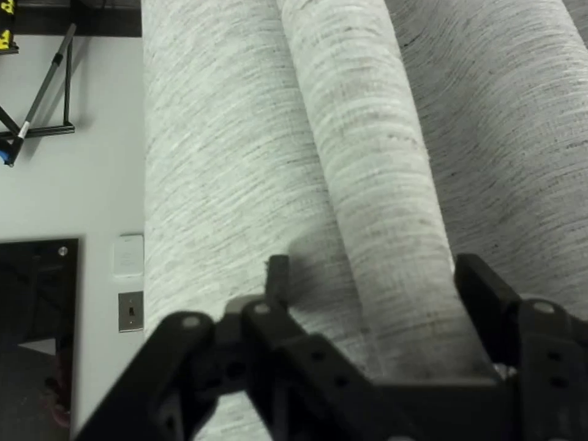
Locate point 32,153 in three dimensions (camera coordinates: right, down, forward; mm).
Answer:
(-826, -212, 1404)

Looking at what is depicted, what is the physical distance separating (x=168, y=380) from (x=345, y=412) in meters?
0.039

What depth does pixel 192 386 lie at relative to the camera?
0.357ft

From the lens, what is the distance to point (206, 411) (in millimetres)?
116

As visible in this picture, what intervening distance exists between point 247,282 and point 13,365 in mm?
1291

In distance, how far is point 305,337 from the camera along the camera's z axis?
10.3 centimetres

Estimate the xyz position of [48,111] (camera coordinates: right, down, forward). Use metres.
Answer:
(-0.809, -0.358, 1.464)

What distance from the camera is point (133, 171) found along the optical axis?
143.8 centimetres

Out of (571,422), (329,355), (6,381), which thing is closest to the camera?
(571,422)

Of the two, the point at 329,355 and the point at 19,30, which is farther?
the point at 19,30

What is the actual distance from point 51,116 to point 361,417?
5.397 ft

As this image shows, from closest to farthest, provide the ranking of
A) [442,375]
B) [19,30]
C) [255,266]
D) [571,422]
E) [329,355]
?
[571,422] < [329,355] < [442,375] < [255,266] < [19,30]

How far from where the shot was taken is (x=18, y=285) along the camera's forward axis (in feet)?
4.112

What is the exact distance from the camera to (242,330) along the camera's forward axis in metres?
0.119

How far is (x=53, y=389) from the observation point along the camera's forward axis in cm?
118.1

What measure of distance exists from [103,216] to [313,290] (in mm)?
1336

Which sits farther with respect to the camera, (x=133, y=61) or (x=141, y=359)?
(x=133, y=61)

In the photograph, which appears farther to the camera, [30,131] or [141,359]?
[30,131]

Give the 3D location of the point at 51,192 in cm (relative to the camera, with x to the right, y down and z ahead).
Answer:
(-74.4, -8.8, 136.6)

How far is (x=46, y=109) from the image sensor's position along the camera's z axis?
57.78 inches

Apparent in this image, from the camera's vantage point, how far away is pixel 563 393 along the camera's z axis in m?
0.084

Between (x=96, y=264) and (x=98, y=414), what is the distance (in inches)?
52.79

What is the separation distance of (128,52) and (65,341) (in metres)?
1.026
